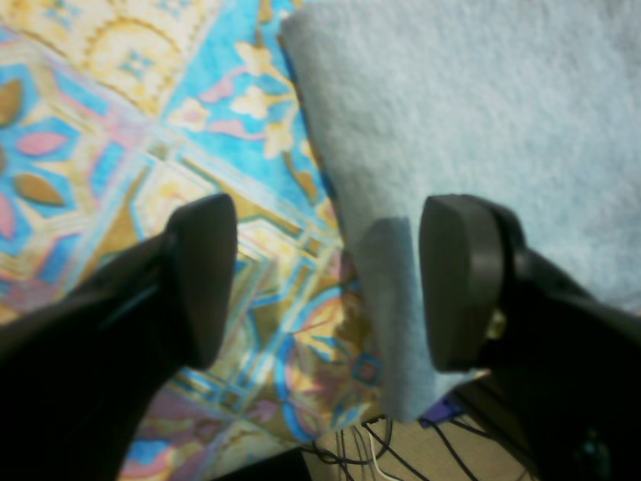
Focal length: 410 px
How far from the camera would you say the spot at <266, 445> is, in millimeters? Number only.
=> 186
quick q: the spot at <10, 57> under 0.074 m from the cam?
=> Nope.
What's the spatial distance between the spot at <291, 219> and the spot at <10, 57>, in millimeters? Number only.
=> 121
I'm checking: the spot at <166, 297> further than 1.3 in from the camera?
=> Yep.
